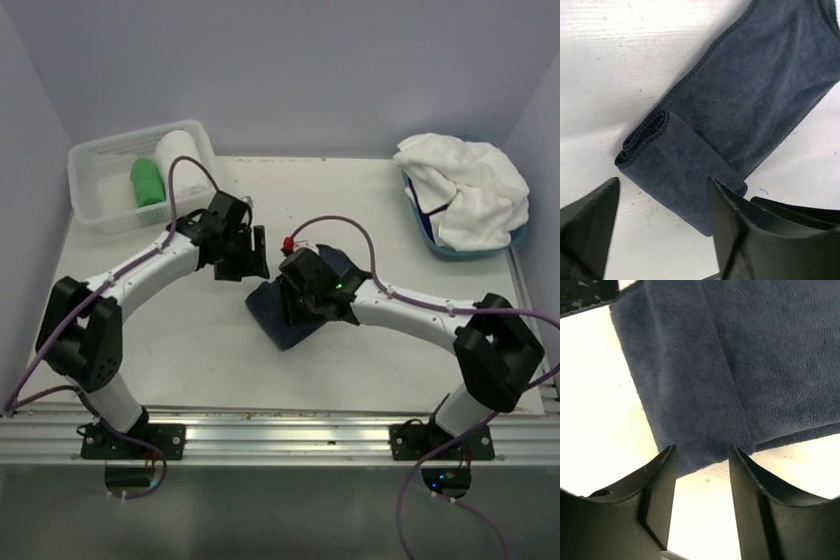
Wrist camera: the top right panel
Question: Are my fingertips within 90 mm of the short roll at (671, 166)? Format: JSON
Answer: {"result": true}

